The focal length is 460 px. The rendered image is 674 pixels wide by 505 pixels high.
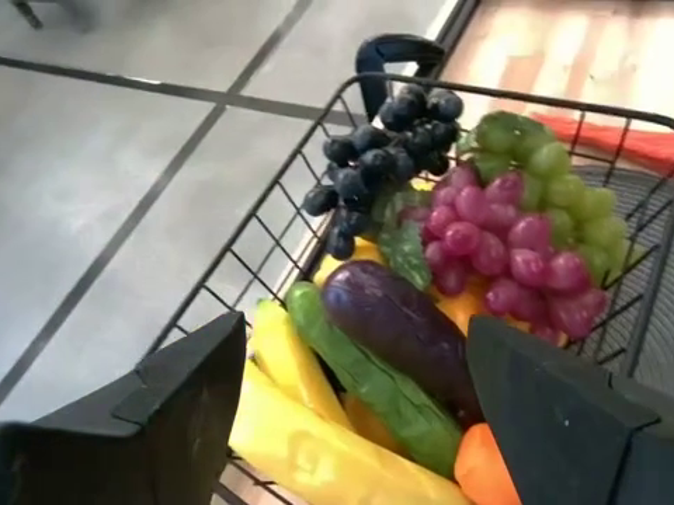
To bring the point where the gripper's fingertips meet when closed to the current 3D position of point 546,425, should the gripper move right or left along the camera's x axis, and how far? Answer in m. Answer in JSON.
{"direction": "right", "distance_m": 0.028}

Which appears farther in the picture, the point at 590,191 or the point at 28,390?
the point at 28,390

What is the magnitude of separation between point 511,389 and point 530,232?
16.0cm

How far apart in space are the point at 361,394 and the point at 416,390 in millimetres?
29

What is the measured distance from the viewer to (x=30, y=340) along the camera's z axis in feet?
5.174

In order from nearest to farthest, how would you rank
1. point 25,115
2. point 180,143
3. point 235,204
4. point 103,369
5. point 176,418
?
point 176,418, point 103,369, point 235,204, point 180,143, point 25,115

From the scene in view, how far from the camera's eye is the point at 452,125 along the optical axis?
0.281 m

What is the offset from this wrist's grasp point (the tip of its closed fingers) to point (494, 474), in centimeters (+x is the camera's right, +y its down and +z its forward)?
(6.3, 7.9, 9.2)

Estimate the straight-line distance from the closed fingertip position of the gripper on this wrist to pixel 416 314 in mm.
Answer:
119

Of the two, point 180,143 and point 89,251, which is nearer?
point 89,251

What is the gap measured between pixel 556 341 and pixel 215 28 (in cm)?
256.9

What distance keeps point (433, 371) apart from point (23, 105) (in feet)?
9.927

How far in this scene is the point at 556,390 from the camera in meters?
0.074

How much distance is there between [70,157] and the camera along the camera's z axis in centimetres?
210.4

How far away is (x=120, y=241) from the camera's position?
172.0 cm

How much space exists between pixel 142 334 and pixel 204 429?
5.039 ft

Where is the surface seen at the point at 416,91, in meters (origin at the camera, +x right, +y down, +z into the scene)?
(0.049, -0.099, 0.283)

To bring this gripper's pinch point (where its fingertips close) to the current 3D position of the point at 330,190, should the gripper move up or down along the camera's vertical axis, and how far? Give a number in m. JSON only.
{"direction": "up", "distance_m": 0.058}

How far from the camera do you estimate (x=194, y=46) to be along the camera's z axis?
2333mm

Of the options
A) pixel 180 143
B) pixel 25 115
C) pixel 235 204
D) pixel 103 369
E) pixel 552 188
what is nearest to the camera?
pixel 552 188

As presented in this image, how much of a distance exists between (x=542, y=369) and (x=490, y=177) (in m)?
0.194

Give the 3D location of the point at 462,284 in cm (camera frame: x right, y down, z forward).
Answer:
(6.8, 1.7, 24.8)

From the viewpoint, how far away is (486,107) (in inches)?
17.75

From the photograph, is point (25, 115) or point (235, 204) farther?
point (25, 115)

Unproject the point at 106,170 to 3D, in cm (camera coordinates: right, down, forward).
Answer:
(-102.4, -36.4, 198.1)

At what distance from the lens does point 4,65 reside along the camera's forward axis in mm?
2838

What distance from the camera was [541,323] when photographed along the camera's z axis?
245 millimetres
